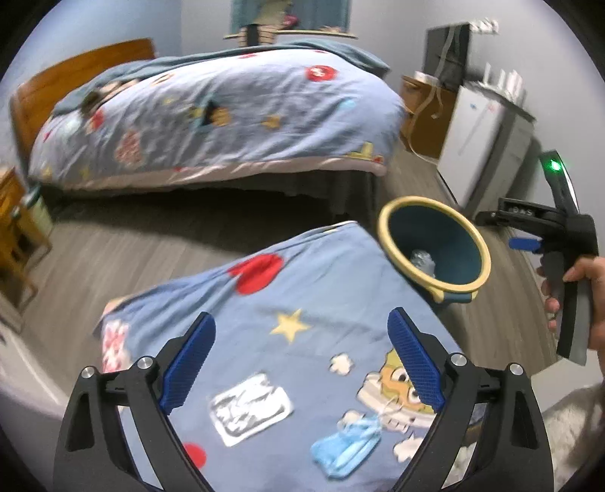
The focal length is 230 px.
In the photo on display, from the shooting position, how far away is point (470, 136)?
74.4cm

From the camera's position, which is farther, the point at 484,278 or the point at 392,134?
the point at 392,134

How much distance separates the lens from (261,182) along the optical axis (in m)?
0.64

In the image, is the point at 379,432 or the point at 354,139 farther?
the point at 354,139

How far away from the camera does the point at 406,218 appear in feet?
1.66

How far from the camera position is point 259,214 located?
0.82 metres

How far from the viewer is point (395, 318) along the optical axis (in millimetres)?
108

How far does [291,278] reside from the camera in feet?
1.21

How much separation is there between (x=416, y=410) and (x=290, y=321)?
22.2cm

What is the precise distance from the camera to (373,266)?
0.38 metres

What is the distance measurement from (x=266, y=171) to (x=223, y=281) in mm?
304

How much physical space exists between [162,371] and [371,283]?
1.119ft

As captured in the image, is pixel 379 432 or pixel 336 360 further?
pixel 336 360

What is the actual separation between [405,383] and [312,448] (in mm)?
152

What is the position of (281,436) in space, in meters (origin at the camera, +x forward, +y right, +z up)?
(0.214, -0.026, -0.223)

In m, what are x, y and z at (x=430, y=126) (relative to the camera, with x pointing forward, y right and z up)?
(1.156, 0.806, 0.781)

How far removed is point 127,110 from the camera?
516 mm
